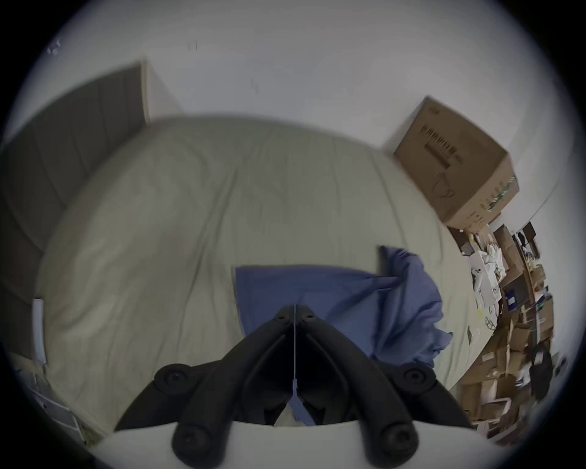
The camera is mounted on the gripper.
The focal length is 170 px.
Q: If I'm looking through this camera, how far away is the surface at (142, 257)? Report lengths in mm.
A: 220 mm
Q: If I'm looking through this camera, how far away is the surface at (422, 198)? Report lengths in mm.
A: 622 mm
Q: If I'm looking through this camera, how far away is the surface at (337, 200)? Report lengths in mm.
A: 418 mm
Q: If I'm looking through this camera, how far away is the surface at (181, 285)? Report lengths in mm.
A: 222 mm
